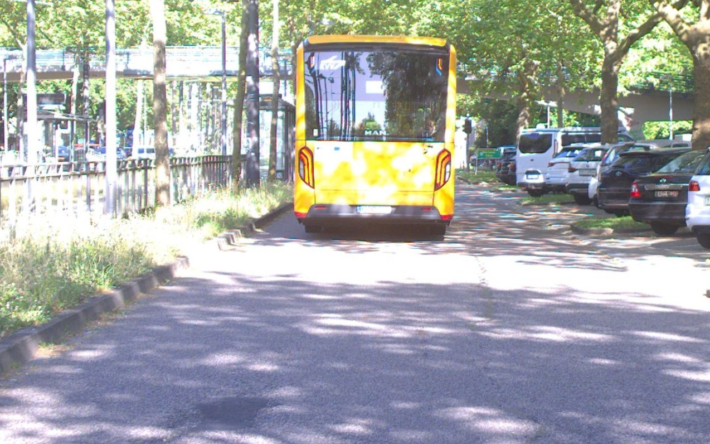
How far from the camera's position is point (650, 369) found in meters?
13.0

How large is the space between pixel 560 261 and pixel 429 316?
28.3 ft

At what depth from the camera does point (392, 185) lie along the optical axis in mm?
29452

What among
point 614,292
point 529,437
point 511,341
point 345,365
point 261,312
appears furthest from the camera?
point 614,292

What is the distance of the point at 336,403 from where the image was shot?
11.2 metres

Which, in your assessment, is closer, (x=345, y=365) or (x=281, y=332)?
(x=345, y=365)

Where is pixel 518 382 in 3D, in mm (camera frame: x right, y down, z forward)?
(1053, 1026, 12327)

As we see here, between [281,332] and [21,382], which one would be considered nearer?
[21,382]

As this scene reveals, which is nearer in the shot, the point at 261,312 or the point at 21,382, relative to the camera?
the point at 21,382

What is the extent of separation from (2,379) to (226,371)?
1.52 m

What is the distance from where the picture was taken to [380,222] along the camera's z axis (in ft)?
102

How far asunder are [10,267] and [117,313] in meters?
1.02

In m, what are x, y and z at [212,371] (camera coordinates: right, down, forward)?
(-0.93, 0.98, 12.63)

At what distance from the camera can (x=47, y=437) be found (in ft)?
32.1

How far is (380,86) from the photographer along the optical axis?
1159 inches

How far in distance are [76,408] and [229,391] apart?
3.97ft

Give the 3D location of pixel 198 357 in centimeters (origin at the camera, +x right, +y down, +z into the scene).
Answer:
(-109, 93, 1335)

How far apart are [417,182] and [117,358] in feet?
54.1

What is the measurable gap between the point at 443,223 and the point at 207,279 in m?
12.1

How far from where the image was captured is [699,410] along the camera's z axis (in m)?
11.1

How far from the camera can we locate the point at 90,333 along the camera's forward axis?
1483 centimetres

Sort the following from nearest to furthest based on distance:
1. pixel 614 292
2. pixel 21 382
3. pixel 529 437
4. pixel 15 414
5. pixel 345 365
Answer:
pixel 529 437
pixel 15 414
pixel 21 382
pixel 345 365
pixel 614 292

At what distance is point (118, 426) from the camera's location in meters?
10.2
